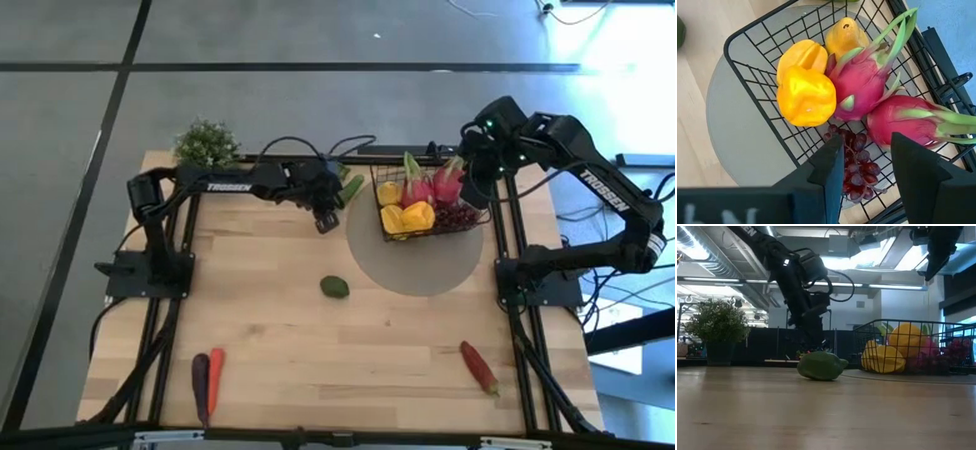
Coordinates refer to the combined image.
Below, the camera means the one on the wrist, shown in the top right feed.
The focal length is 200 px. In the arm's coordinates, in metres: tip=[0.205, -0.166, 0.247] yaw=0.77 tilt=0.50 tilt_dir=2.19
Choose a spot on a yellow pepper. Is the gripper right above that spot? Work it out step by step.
Yellow pepper: at (805, 96)
Spot straight below the gripper: (838, 140)
Error right in the picture: about -0.046 m
Error up in the picture: about 0.052 m
Picture right, in the arm's axes = (cos(yaw), sin(yaw)) = (cos(0.77), sin(0.77)) = (0.718, 0.696)
Picture up, in the arm's axes = (-sin(yaw), cos(yaw)) = (-0.696, 0.718)
Move = error right * picture right + error up * picture up = -0.046 * (0.718, 0.696) + 0.052 * (-0.696, 0.718) = (-0.069, 0.005) m
Goal = tip + move = (0.205, -0.166) + (-0.069, 0.005) = (0.136, -0.161) m
Length of the move = sqrt((-0.069)^2 + 0.005^2) = 0.069 m
Lined up (within 0.02 m)? 0.069 >= 0.02, so no
